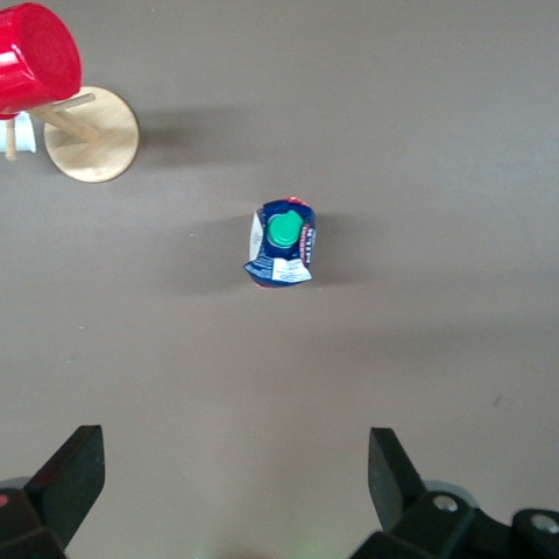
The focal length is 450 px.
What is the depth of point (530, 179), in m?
0.617
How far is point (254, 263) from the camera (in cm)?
44.3
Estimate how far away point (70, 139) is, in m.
0.605
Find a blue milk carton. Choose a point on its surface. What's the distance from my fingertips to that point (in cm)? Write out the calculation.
Where the fingertips would meet: at (236, 455), depth ~ 16.4 cm
Blue milk carton: at (282, 230), depth ~ 43.6 cm
Ahead = object depth - fingertip depth = 43.6 - 16.4 = 27.2 cm
Right of the fingertips ~ 2.8 cm
Down from the fingertips ~ -11.5 cm
Total distance = sqrt(ahead**2 + right**2 + down**2) = sqrt(27.2**2 + 2.8**2 + (-11.5)**2) = 29.7 cm
